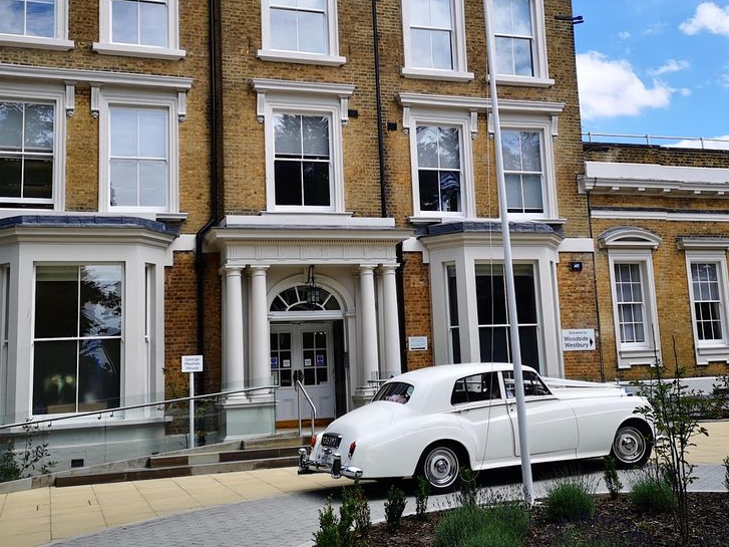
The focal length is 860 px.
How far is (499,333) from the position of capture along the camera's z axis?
19.0 metres

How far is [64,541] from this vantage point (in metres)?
9.57

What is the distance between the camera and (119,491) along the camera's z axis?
13.2 metres

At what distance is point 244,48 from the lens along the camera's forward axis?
18.3 m

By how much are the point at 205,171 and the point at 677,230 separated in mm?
12199

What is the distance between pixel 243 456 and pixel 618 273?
11.0m

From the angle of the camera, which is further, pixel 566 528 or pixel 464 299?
pixel 464 299

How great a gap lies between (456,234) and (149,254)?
20.8 feet

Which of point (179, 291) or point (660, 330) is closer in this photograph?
point (179, 291)

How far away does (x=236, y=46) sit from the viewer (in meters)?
18.3

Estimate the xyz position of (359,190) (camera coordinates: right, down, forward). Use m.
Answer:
(-0.10, -1.83, 18.81)

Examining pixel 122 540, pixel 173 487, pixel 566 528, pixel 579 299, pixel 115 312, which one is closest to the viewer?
pixel 566 528

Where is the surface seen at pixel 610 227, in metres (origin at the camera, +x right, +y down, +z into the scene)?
(6.14, -1.15, 21.21)

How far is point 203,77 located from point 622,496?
41.6 feet

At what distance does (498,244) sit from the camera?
18881 mm

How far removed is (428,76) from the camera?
19.8m

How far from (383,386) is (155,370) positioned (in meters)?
6.26

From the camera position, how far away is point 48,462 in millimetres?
14857

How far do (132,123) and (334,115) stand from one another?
4.24 meters

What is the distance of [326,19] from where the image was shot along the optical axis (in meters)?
19.2

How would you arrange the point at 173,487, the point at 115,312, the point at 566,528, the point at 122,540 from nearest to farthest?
1. the point at 566,528
2. the point at 122,540
3. the point at 173,487
4. the point at 115,312

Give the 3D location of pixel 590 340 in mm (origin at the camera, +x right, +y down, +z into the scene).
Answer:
(5307, 1572, 20139)

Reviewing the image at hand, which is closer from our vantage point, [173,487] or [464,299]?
[173,487]
